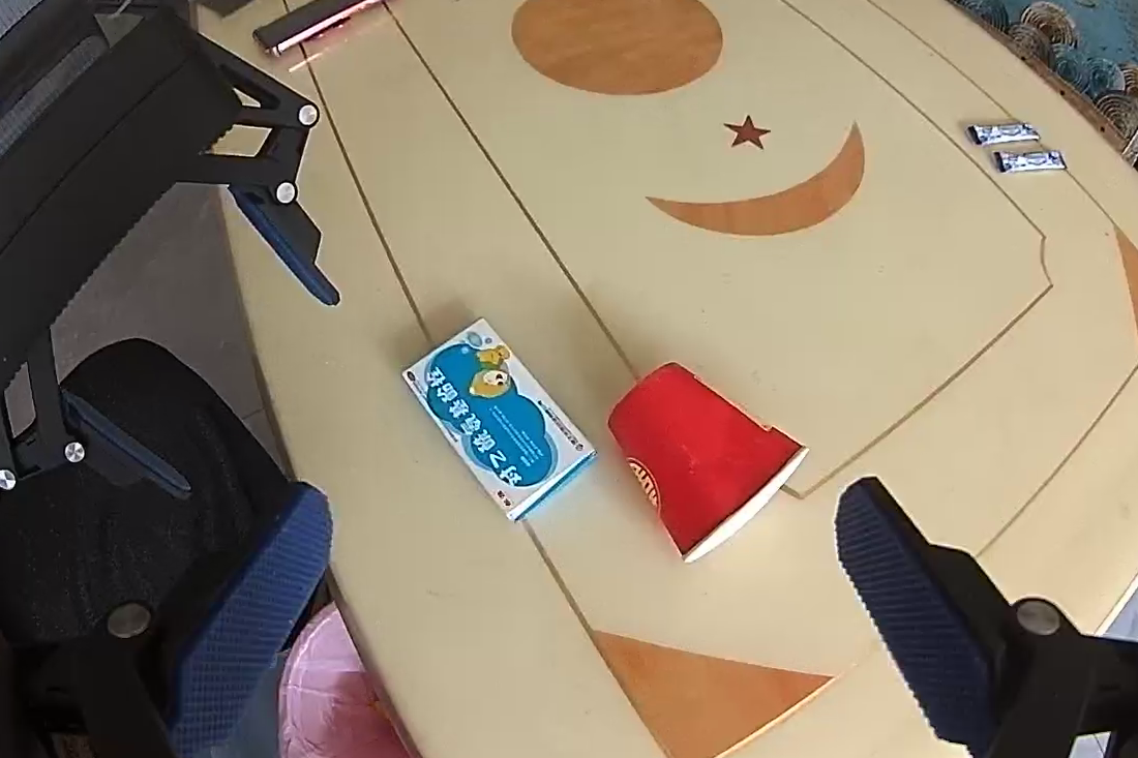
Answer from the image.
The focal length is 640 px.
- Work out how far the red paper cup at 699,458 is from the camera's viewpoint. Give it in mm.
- 301 millimeters
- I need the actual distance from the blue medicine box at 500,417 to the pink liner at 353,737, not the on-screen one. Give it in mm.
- 451 millimeters
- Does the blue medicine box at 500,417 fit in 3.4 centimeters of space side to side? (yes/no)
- no
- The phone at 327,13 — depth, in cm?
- 59 centimeters
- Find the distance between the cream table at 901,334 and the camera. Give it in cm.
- 39 centimeters
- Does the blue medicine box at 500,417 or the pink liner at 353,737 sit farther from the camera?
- the pink liner
